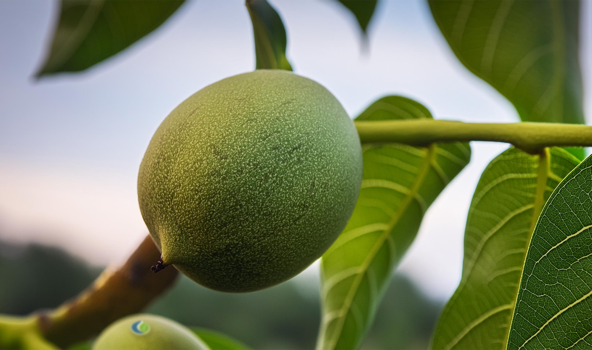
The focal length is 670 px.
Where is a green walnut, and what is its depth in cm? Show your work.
Position in the image: (250, 180)
Endpoints: (157, 267), (338, 102)
Apparent size = sqrt((338 - 157)^2 + (267 - 102)^2) = 245 px
True size ≈ 5.1 cm
Distance from the camera = focal length * true size / apparent size = 670 * 5.1 / 245 = 13.9 cm
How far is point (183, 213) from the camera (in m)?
0.136
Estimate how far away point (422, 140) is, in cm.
16.3
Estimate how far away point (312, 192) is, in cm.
13.8
